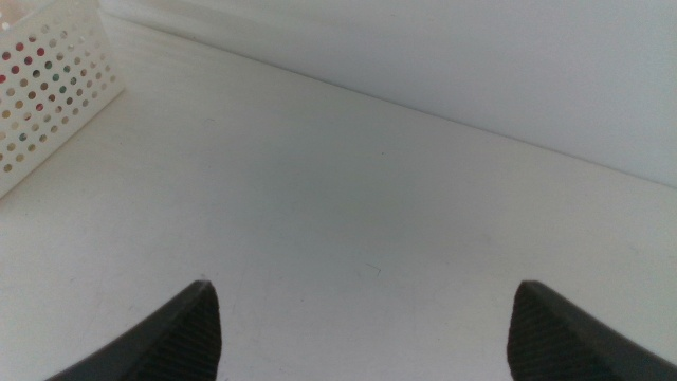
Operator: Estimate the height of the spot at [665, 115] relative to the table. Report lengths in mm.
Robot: 87 mm
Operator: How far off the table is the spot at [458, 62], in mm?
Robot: 79 mm
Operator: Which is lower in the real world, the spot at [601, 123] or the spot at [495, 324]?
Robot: the spot at [495, 324]
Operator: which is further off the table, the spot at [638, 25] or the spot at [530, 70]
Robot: the spot at [638, 25]
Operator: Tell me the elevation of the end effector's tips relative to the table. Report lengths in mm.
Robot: 284 mm
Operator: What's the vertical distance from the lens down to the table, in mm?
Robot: 396 mm
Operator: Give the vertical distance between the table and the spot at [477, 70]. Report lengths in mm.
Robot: 75 mm
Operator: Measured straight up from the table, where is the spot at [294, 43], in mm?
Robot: 37 mm
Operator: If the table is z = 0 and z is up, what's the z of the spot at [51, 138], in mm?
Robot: 17 mm
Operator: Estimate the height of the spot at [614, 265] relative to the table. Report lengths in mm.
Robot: 0 mm
